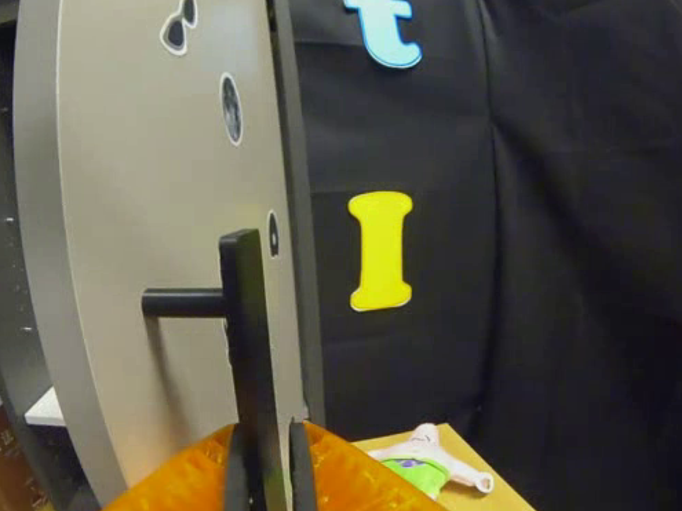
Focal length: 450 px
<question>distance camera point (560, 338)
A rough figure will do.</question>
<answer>100 cm.</answer>
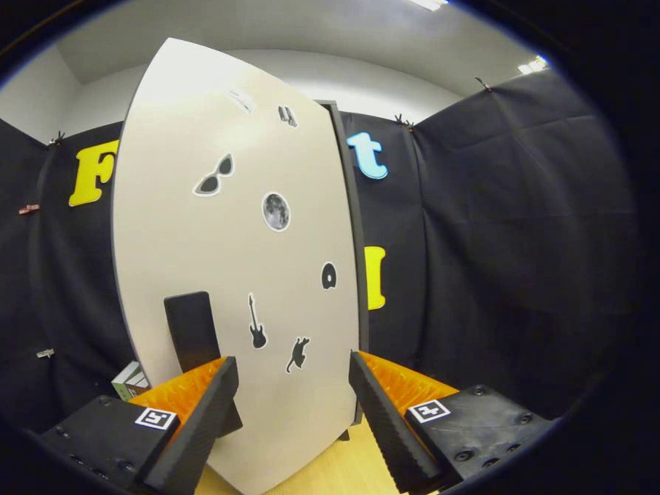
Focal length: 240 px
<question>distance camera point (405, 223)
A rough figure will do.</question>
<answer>109 cm.</answer>
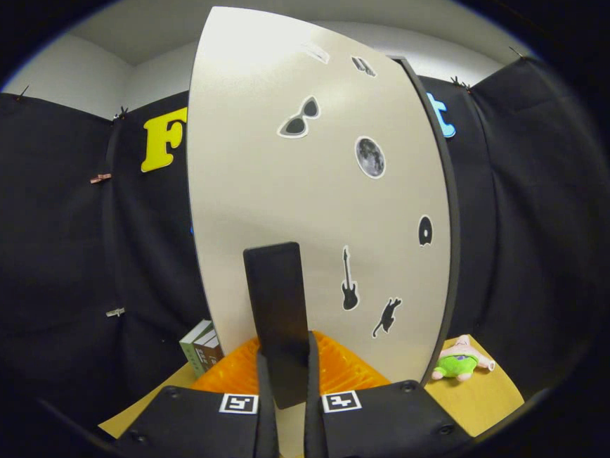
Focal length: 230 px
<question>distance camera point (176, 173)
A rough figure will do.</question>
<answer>78 cm.</answer>
